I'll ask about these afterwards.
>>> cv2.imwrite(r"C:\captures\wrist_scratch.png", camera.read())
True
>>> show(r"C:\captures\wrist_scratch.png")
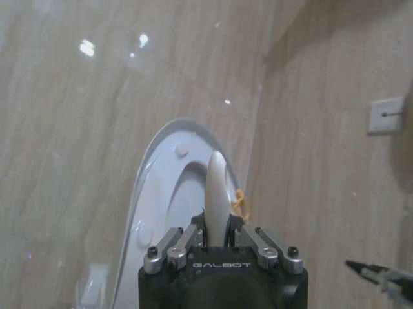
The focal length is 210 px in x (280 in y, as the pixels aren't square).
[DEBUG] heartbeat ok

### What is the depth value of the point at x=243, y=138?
Around 1134mm.

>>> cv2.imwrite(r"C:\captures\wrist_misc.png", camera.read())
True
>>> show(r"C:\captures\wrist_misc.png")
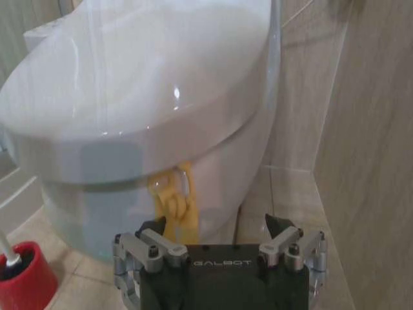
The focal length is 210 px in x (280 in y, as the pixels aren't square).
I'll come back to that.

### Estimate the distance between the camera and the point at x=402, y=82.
Around 393mm.

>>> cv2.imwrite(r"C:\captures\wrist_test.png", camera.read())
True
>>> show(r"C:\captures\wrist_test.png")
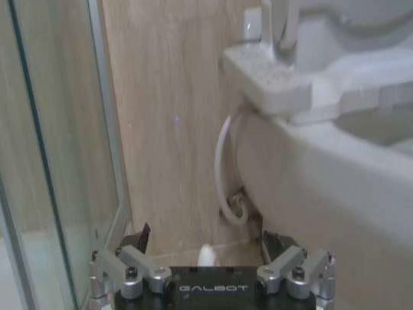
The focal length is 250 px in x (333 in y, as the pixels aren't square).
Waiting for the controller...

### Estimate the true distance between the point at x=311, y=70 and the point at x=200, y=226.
Around 525mm.

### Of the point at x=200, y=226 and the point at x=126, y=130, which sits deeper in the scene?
The point at x=200, y=226.

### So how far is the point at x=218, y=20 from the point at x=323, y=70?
Around 354mm.

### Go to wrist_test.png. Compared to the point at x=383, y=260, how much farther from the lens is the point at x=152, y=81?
Around 422mm.

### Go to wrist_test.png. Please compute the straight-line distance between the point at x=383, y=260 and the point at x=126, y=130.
Around 637mm.

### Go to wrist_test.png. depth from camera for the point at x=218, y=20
Around 716mm.

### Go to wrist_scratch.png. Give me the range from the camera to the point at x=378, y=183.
Around 657mm.

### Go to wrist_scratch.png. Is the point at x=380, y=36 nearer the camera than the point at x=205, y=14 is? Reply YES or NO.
YES.

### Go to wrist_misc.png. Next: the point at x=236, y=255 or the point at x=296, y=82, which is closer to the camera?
The point at x=236, y=255.

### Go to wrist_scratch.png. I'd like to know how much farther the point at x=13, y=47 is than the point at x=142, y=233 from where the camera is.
Around 131mm.

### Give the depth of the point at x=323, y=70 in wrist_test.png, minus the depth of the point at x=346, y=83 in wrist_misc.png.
-138mm.

